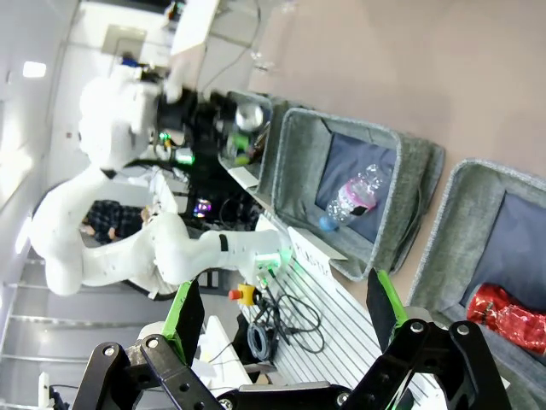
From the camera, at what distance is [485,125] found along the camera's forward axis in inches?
13.71

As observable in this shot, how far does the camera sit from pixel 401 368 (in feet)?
0.26

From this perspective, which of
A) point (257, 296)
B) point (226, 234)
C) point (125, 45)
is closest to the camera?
point (226, 234)

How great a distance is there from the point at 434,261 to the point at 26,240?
472.8 cm

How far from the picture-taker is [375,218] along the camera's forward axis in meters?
0.51

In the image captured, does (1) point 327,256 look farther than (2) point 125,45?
No

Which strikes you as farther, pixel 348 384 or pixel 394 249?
pixel 348 384

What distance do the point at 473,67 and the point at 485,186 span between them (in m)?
0.19

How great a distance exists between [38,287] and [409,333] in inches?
159.31

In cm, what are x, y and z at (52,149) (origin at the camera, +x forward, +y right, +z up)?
(462.8, -404.7, 111.3)

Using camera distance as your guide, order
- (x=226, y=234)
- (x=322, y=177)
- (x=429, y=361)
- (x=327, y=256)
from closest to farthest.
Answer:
1. (x=429, y=361)
2. (x=327, y=256)
3. (x=322, y=177)
4. (x=226, y=234)

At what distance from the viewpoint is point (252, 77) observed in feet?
3.18

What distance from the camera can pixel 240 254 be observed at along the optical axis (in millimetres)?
968

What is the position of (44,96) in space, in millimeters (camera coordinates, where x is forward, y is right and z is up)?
(3800, -3669, 1825)

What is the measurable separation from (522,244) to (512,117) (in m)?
0.17

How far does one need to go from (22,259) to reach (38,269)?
299mm

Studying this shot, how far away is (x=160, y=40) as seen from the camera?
16.376 feet

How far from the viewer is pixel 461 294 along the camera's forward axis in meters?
0.36

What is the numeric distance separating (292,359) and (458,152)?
794 mm

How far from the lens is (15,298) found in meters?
2.51

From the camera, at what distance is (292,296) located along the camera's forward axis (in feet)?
2.88

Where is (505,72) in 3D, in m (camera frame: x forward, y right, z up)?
(0.312, 0.320, 0.191)

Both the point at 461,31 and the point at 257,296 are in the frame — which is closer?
the point at 461,31
